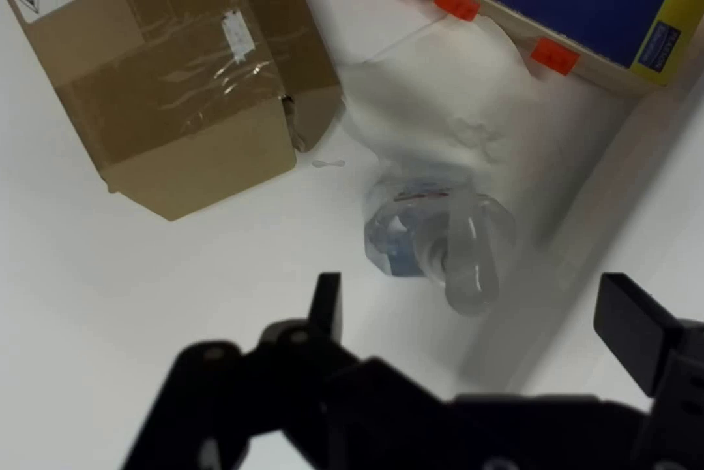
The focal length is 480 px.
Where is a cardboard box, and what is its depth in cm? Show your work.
Position in the image: (199, 125)
Edges: (66, 109), (336, 109)
Span in the image = 336 - 66 = 270 px
True span ~ 14.6 cm
Distance from the camera = focal length * true span / span in the image = 480 * 14.6 / 270 = 26.0 cm
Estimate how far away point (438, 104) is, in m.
0.318
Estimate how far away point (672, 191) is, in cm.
22.4
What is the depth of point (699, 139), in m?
0.218
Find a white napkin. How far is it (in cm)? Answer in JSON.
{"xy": [440, 91], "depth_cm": 31.5}
